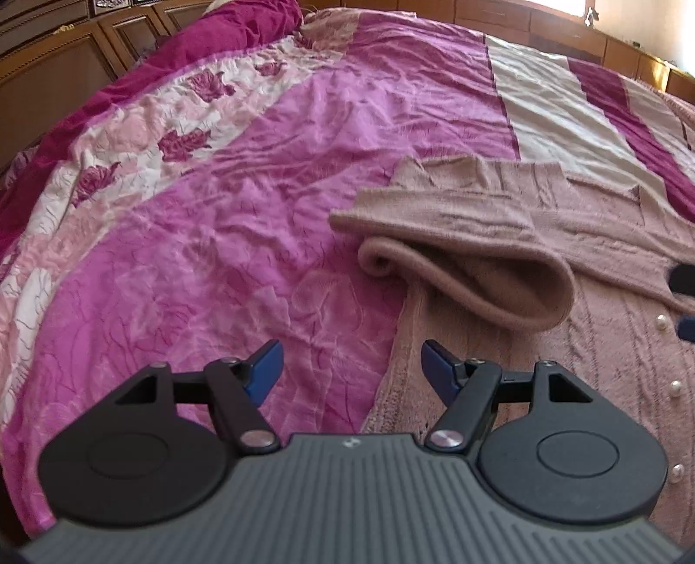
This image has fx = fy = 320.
[request] depth from camera for the dusty-pink knitted cardigan at [587, 269]
Use inches. Answer in JSON.
[reply] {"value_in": 9}
[request] Tell me the distance between the camera and the surface at [593, 342]. Use inches. Answer in JSON.
[reply] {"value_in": 7}
[request] Estimate the real-world distance between the surface at [277, 79] and the dusty-pink knitted cardigan at [587, 269]. Use inches. Answer in JSON.
[reply] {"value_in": 26}
[request] If I'm looking through this camera, how far away is the surface at [162, 215], in inches? Answer in JSON.
[reply] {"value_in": 12}
